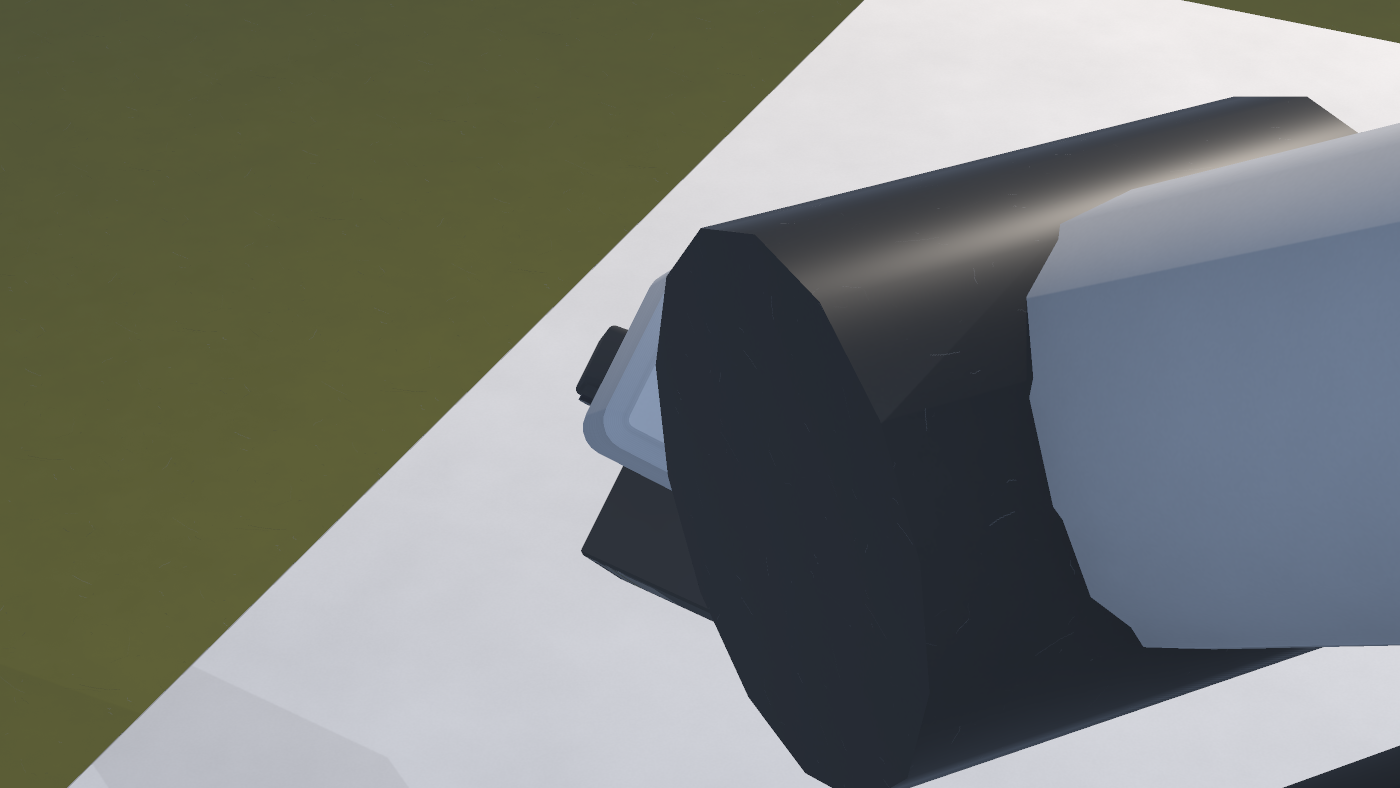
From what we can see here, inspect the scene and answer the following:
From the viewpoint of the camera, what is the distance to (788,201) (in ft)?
3.537

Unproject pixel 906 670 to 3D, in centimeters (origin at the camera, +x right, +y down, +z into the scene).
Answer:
(3.3, 4.4, 42.4)

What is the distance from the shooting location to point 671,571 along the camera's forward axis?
704 millimetres

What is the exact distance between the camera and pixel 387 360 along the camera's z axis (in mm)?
2220

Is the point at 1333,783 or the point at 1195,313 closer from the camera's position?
the point at 1195,313

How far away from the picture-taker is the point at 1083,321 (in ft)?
1.353

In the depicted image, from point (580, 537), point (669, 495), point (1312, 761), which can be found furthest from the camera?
point (580, 537)

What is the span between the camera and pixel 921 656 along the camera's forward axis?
16.43 inches

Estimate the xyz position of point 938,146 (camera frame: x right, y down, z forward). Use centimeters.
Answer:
(10.0, -10.4, 111.6)

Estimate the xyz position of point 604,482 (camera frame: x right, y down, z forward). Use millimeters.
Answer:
(-33, 30, 918)

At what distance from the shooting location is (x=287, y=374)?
86.72 inches

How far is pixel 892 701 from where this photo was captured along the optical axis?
432 millimetres

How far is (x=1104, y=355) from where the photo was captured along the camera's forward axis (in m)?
0.405

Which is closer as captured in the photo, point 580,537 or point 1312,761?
point 1312,761

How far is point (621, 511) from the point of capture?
0.715 metres

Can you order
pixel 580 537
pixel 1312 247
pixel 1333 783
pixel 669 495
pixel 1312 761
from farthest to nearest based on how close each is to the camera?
pixel 580 537 → pixel 1312 761 → pixel 669 495 → pixel 1333 783 → pixel 1312 247

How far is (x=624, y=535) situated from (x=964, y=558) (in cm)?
30.6

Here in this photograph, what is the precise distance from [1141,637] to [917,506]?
0.050m

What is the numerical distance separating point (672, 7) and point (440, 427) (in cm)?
187.3

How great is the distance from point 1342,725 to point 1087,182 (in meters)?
0.408

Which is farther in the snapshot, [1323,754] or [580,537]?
[580,537]

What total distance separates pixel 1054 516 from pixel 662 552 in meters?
0.297
